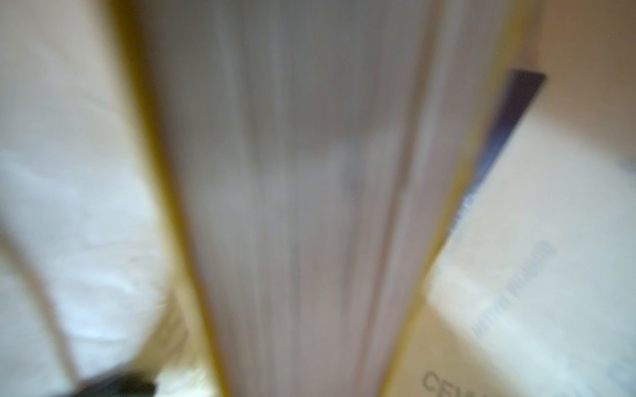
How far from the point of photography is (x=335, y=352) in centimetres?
19.0

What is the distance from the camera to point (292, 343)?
0.074 metres

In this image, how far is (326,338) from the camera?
183 mm

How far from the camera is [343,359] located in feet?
0.592

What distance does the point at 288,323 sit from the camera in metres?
0.116
